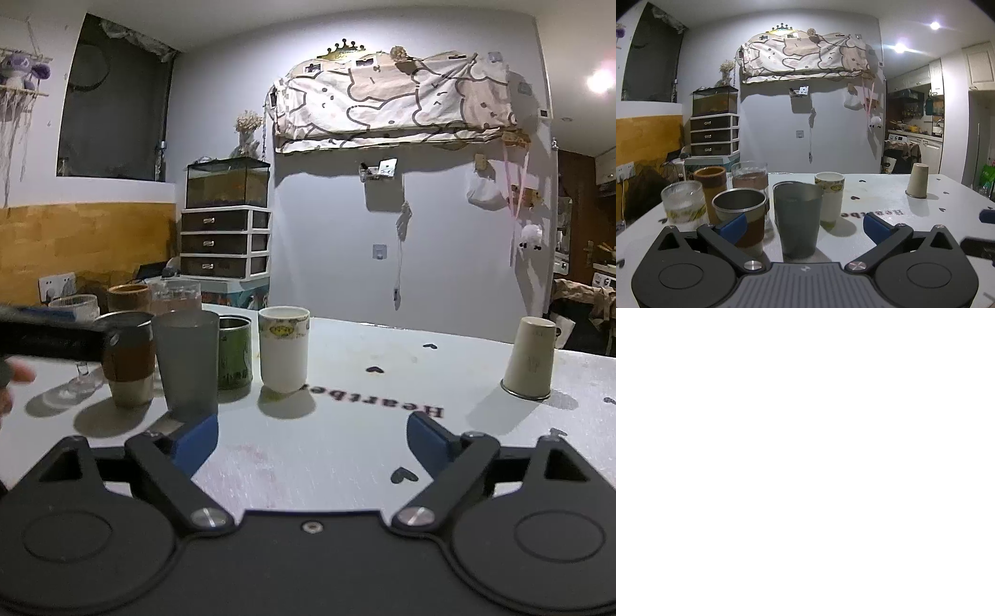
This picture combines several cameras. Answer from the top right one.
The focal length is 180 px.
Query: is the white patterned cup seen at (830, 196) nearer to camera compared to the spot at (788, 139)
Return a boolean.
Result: True
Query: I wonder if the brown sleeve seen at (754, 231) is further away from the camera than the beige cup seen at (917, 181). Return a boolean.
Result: False
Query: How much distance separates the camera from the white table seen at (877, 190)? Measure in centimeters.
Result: About 56.2 cm from the camera.
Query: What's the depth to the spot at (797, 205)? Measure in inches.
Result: 9.2 in from the camera.
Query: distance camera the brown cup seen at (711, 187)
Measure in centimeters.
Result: Roughly 30.0 cm from the viewpoint.
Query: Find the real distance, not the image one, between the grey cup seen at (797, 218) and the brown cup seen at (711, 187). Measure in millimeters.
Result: Roughly 181 mm.
